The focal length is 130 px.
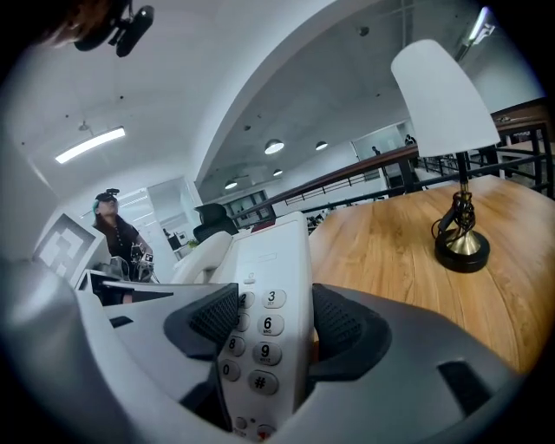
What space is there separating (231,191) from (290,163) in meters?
3.347

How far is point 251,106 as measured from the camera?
254.2cm

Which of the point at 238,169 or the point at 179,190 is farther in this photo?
the point at 238,169

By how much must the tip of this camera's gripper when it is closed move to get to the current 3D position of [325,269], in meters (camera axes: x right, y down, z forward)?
(0.142, 0.086, 0.238)

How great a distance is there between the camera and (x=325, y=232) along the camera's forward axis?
56.0 centimetres

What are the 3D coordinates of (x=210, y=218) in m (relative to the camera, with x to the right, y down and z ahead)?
(-0.490, -0.014, 0.894)

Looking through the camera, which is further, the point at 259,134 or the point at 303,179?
the point at 303,179

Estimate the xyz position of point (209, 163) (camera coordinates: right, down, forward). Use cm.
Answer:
(-129.9, -108.1, 222.6)

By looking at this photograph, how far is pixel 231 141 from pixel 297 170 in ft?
12.387

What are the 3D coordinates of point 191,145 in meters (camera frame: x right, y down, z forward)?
(-1.836, -1.593, 2.272)

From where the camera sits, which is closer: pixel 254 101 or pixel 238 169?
pixel 254 101

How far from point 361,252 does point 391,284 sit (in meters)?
0.138

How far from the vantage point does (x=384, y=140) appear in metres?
4.105

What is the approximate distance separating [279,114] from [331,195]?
4.135 meters

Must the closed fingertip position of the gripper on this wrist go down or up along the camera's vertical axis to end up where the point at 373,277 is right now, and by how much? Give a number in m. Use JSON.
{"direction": "down", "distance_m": 0.075}

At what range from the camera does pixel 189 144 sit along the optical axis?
232.7cm

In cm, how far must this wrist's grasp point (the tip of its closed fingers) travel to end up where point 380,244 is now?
36.8

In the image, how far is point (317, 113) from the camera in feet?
12.120

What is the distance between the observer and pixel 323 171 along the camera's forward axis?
5761 millimetres

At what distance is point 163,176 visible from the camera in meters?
2.261

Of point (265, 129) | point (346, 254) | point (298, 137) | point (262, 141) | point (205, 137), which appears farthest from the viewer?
point (298, 137)

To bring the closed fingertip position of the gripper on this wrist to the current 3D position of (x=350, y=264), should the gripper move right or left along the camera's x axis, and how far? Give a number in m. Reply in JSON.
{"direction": "right", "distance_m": 0.201}

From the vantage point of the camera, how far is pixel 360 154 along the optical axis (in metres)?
4.966

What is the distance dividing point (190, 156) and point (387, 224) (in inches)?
138.65

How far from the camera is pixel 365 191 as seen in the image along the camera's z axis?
4846mm

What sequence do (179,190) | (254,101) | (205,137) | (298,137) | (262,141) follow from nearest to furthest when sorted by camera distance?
(205,137) < (254,101) < (179,190) < (262,141) < (298,137)

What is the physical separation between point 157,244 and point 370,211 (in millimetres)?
3312
